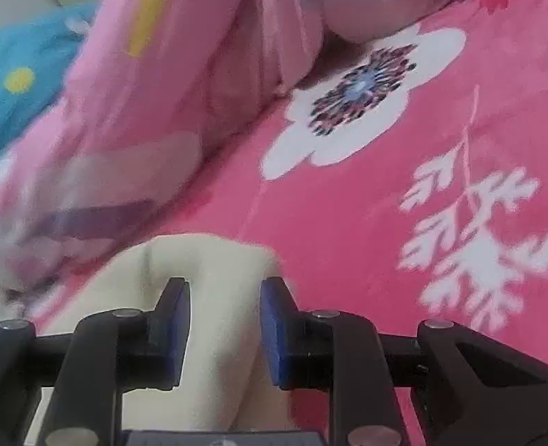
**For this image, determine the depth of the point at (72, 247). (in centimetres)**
Roughly 65 centimetres.

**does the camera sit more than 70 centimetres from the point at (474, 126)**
No.

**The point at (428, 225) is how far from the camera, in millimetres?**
Roughly 249 millimetres.

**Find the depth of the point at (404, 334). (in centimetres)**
Roughly 20 centimetres.

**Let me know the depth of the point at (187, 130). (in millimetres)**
Roughly 602 millimetres.

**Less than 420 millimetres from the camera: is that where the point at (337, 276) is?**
Yes.

